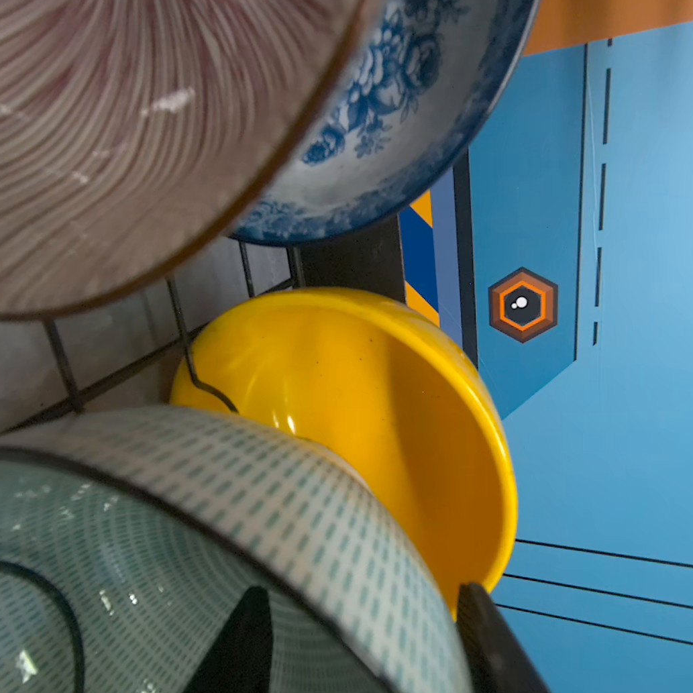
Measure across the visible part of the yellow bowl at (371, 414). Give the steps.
Actual size ≈ 9.2 cm
Opposite edges: (260, 298), (515, 533)
Apparent size = √((515 − 260)² + (533 − 298)²) = 347 px
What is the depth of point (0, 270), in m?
0.06
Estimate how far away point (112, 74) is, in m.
0.08
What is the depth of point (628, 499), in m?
0.32
